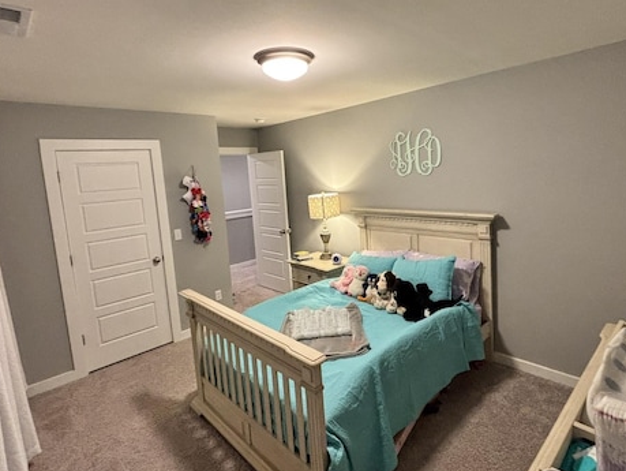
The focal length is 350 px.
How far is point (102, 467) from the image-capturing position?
7.52 ft

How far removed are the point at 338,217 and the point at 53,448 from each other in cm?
295

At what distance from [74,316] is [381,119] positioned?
3.27 metres

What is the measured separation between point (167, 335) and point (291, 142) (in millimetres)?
2591

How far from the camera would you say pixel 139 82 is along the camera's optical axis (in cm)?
242

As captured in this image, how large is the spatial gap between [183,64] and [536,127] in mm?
2364

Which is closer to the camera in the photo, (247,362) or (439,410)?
(247,362)

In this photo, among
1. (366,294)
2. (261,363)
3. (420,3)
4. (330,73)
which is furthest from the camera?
(366,294)

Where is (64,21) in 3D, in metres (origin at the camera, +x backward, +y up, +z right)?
(-1.46, 0.89, -1.01)

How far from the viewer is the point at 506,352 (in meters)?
2.80

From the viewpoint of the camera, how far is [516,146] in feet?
7.97

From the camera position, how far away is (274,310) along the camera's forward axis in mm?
2753

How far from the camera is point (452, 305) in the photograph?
8.25ft

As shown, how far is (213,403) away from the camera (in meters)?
2.51

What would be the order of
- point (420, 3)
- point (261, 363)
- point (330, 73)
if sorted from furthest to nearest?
1. point (330, 73)
2. point (261, 363)
3. point (420, 3)

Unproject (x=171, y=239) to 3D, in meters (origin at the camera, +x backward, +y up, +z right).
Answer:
(-3.73, -0.02, -1.42)

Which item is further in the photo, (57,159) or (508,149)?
(57,159)

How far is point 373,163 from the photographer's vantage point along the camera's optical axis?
349 cm

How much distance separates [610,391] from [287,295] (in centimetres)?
223

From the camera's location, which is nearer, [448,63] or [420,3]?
[420,3]

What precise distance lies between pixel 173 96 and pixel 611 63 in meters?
3.09

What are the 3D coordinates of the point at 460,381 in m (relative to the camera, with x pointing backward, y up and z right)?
(-2.69, -1.09, 1.13)

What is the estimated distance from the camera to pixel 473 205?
108 inches
